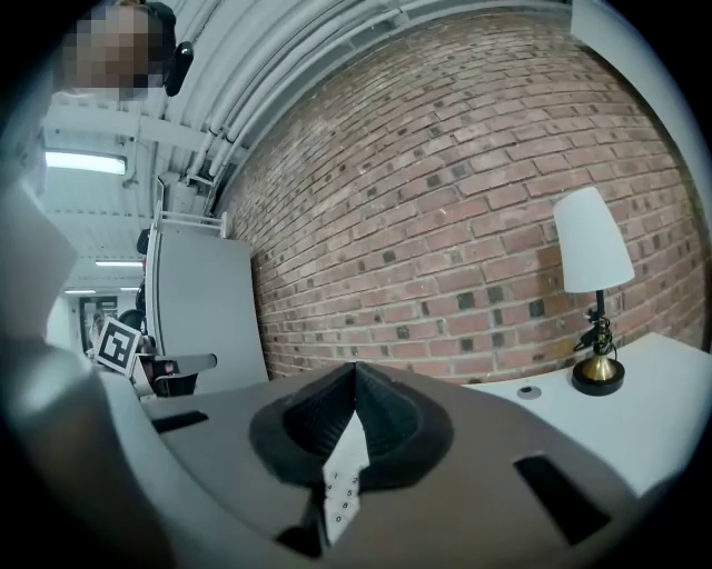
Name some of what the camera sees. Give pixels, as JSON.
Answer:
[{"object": "keypad", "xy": [340, 489]}]

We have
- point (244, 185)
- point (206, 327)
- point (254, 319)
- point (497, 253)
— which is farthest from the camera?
point (244, 185)

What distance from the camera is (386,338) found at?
1.653ft

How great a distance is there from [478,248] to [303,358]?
796 millimetres

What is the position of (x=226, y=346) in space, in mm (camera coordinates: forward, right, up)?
(659, -622, -306)

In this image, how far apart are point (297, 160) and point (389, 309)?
0.874m

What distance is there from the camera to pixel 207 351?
577 millimetres

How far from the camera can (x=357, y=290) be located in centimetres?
56.0

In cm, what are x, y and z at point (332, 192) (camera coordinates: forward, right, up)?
(61.7, -9.6, 35.7)

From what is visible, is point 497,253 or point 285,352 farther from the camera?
point 285,352

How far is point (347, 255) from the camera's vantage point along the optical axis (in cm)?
58.0

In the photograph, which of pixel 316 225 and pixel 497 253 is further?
pixel 316 225

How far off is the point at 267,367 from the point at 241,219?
1.110m

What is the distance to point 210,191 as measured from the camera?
135.5 cm

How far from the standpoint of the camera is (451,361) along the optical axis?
39.8cm

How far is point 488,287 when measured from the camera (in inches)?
13.84

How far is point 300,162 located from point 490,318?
3.324 feet

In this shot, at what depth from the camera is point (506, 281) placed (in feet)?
1.074
